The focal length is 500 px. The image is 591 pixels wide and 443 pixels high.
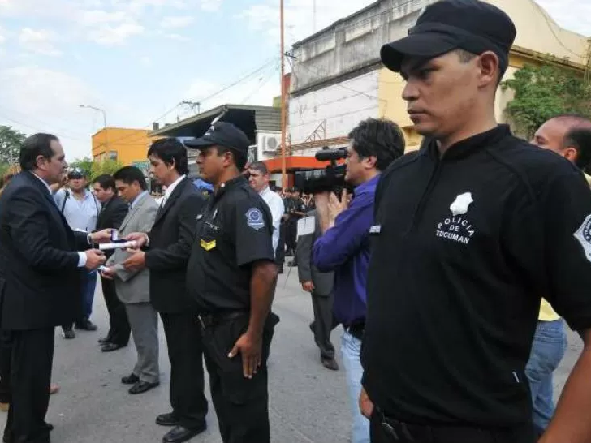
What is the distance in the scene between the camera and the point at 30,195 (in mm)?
3136

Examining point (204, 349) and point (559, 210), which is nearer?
point (559, 210)

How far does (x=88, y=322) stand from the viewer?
6373 mm

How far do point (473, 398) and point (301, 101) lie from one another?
24.3m

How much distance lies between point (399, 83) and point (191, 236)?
1752cm

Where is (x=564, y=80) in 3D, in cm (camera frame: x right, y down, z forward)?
(806, -422, 1540)

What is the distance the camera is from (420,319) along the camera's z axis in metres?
1.27

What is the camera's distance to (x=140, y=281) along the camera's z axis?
13.8 ft

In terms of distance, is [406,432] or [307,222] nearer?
[406,432]

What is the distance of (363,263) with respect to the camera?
8.02ft

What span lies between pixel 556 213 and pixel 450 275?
0.87 feet

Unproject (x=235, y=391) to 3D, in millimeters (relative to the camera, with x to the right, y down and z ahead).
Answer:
(-317, 889, 2617)

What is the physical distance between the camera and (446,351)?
1.23 meters

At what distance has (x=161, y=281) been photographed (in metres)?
3.47

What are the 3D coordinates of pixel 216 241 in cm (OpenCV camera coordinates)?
(-44, 11, 275)

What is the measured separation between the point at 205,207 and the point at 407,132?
16.0 meters

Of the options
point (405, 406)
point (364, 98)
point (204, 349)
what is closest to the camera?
point (405, 406)

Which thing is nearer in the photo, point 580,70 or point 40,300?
point 40,300

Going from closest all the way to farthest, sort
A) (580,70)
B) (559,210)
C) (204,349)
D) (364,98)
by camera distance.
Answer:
(559,210)
(204,349)
(580,70)
(364,98)

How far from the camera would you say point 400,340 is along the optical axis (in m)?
1.32

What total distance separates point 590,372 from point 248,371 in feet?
5.98

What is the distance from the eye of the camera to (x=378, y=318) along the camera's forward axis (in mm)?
1404

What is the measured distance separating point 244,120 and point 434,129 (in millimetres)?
30718
